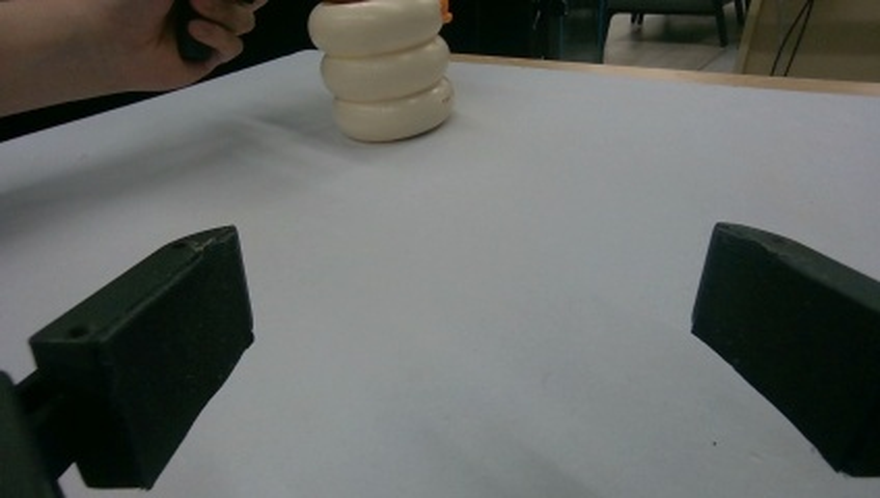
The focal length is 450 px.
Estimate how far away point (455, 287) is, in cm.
20.6
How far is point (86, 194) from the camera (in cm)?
35.1
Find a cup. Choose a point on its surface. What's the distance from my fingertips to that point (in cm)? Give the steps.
Where the fingertips would meet: pixel (475, 274), depth ≈ 11.2 cm
Cup: pixel (385, 67), depth ≈ 32.3 cm
Ahead = object depth − fingertip depth = 32.3 − 11.2 = 21.1 cm
Right of the fingertips ≈ -4.8 cm
Down from the fingertips ≈ -13.6 cm
Straight-line distance = √(ahead² + right² + down²) = √(21.1² + (-4.8)² + (-13.6)²) = 25.6 cm
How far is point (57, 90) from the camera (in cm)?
31.1
